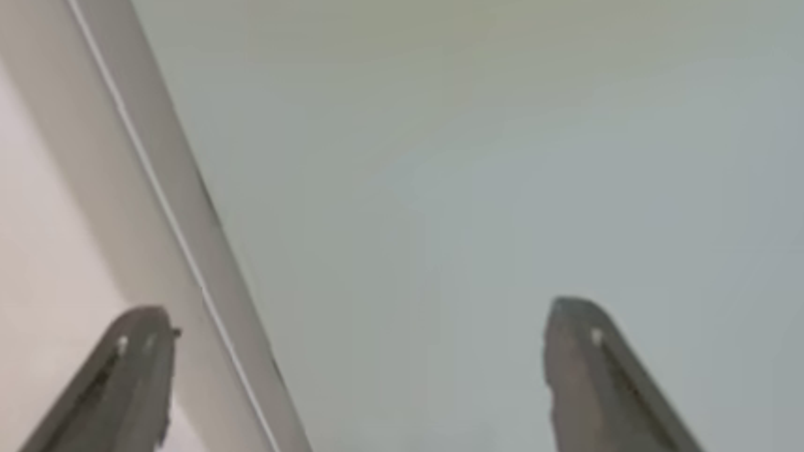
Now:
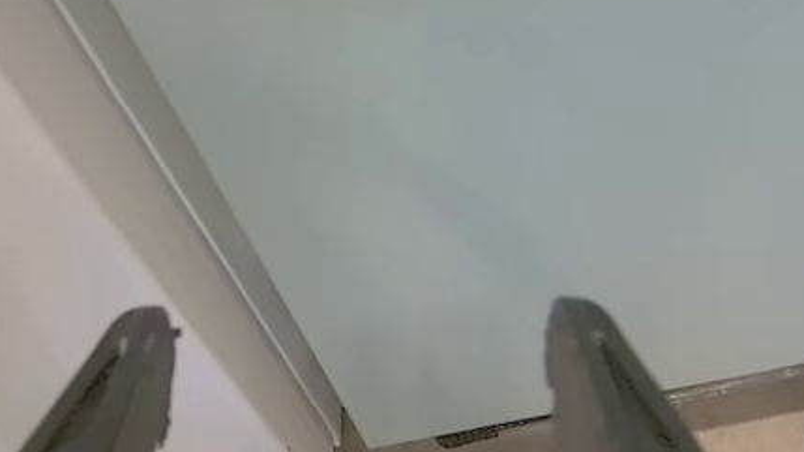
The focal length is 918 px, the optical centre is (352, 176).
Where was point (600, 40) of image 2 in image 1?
[648, 296]
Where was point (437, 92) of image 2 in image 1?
[495, 324]
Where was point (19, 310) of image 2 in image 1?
out of view
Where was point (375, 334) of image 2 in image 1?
out of view
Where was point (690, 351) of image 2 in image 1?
out of view
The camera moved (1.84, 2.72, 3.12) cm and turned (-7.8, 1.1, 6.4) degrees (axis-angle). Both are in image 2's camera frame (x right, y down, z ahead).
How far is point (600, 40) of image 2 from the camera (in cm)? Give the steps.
In image 1: (648, 296)
Lens distortion: small
Corrected for the turn = (648, 296) rotated by (7.8, -1.1, -6.4) degrees = (631, 138)
Disparity in y = 138 - 40 = 98 px
Pixels from centre = 138 - 176 = -38 px
Depth = (focal length * move down - pixels from centre * move ahead) / disparity = (918 * 2.72 - (-38) * 3.12) / 98 = (2496.96 - (-118.56)) / 98 = 2615.52 / 98 = 26.7 cm
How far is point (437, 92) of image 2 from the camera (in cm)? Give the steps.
In image 1: (495, 324)
Lens distortion: small
Corrected for the turn = (495, 324) rotated by (7.8, -1.1, -6.4) degrees = (484, 182)
Disparity in y = 182 - 92 = 90 px
Pixels from centre = 182 - 176 = 6 px
Depth = (focal length * move down - pixels from centre * move ahead) / disparity = (918 * 2.72 - 6 * 3.12) / 90 = (2496.96 - 18.72) / 90 = 2478.24 / 90 = 27.5 cm
